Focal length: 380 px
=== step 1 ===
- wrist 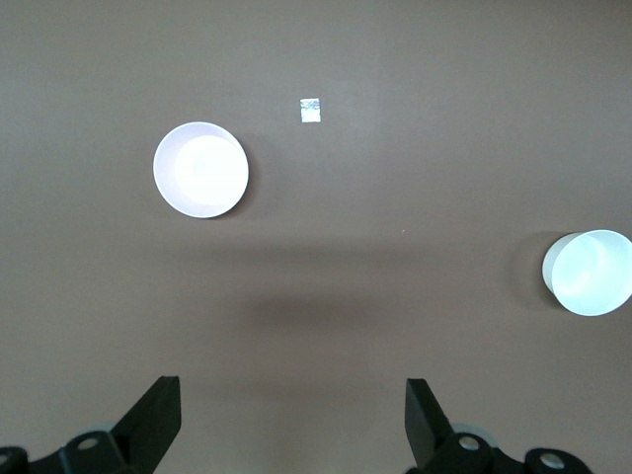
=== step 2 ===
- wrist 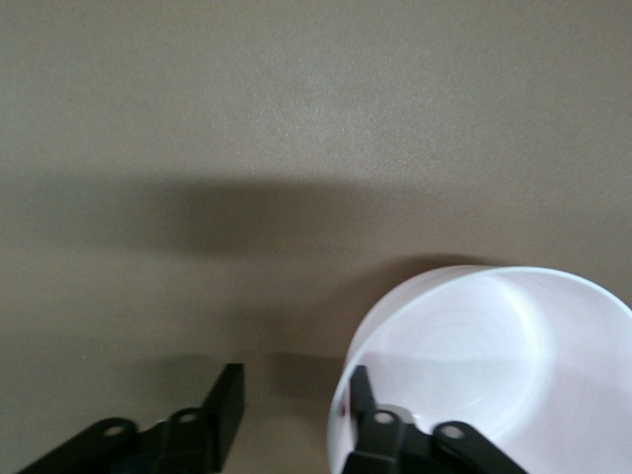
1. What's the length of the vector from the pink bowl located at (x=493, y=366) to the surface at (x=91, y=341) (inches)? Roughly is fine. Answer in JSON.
{"result_in": 7}
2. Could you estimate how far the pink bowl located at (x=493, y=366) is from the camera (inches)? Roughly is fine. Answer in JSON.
{"result_in": 7}
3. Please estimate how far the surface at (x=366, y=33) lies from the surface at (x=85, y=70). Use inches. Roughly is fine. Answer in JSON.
{"result_in": 4}
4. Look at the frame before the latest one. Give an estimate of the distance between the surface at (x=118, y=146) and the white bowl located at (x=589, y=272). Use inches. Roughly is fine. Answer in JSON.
{"result_in": 27}
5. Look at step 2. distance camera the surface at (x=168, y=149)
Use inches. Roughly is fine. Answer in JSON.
{"result_in": 6}
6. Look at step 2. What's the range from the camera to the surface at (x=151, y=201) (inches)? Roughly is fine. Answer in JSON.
{"result_in": 6}
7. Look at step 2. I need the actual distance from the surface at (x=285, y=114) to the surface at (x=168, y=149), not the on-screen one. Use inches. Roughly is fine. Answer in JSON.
{"result_in": 2}
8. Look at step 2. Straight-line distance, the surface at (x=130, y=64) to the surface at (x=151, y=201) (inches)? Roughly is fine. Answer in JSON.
{"result_in": 2}
